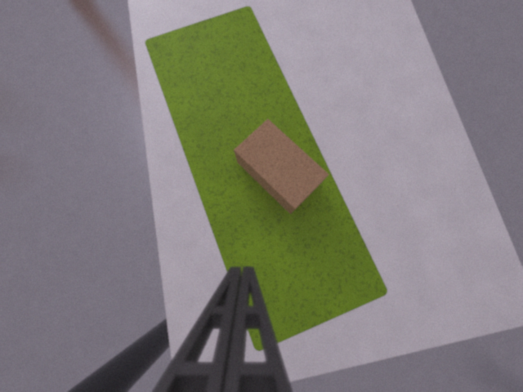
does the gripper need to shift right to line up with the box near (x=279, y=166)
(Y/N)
Y

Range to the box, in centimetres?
36.5cm from the camera.

